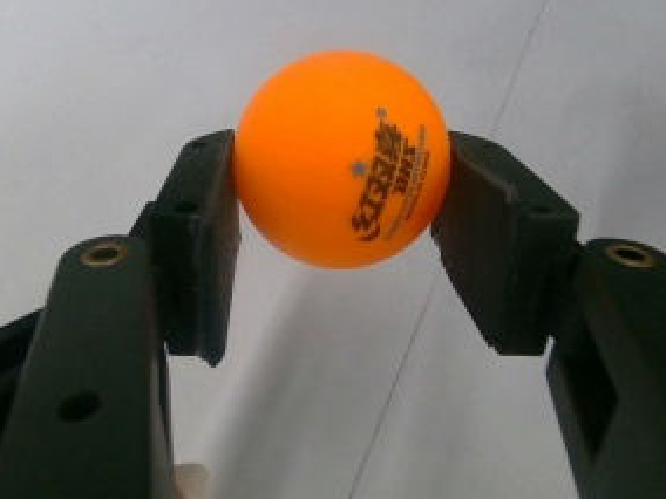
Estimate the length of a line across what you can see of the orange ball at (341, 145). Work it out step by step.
Real size ≈ 3.4 cm
Opposite edges: (341, 52), (341, 268)
Size in pixels = 268 - 52 = 216 px
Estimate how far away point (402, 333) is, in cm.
15.9
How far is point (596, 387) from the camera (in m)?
0.070
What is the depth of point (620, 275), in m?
0.068
